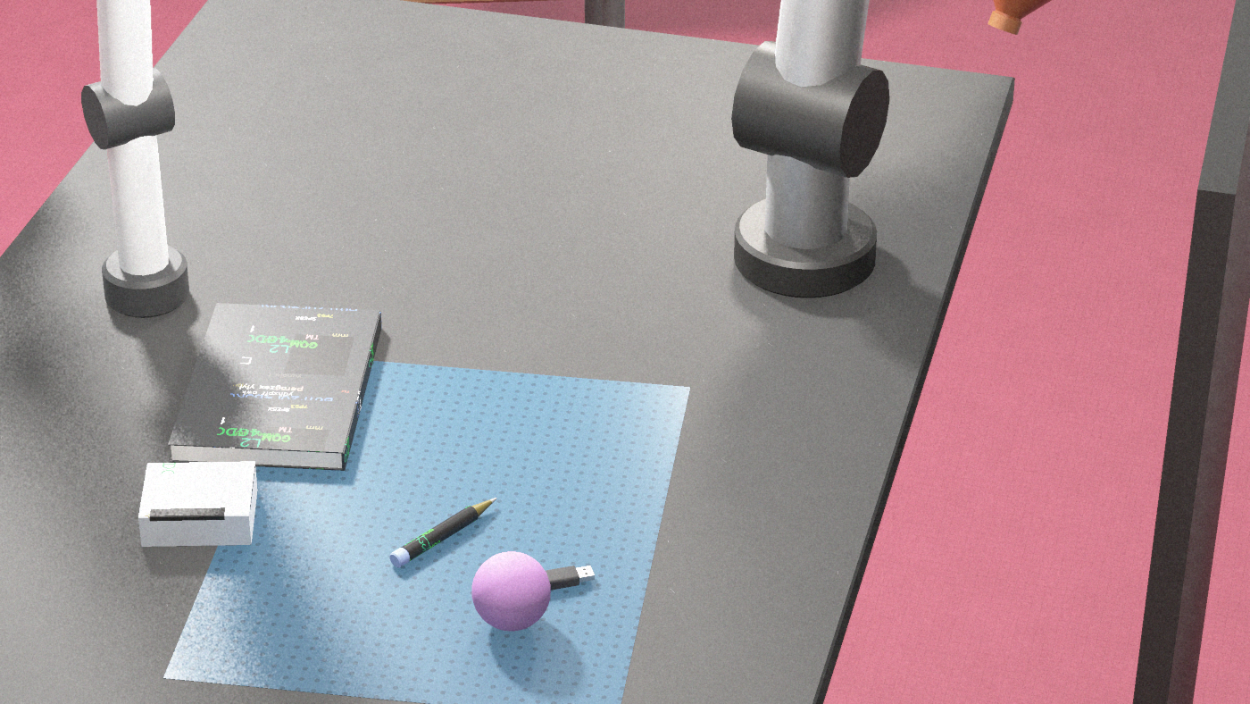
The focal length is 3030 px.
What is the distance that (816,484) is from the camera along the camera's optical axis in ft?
7.629

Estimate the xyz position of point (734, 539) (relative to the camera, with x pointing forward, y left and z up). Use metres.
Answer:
(2.268, -0.082, -0.140)

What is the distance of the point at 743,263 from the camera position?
255.7 centimetres

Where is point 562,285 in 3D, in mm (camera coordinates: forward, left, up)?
(2558, 52, 56)

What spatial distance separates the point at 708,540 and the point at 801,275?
34.1 centimetres

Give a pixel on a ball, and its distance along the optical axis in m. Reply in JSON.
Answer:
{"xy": [511, 590], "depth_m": 2.142}

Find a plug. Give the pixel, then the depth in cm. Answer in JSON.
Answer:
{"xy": [569, 576], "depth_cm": 221.5}

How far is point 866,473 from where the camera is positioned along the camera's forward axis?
2.338 m

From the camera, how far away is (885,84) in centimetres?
249.9

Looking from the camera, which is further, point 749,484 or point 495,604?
point 749,484

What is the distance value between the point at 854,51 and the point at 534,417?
1.306 feet

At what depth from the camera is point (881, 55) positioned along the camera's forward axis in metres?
4.465

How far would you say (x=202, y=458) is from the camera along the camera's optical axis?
7.693ft

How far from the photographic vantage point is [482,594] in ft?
7.053

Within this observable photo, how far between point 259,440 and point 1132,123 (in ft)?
7.334

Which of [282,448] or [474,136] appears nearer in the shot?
[282,448]

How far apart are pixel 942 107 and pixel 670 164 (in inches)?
10.80

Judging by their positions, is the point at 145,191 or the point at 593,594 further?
the point at 145,191

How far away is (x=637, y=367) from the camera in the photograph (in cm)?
245.6
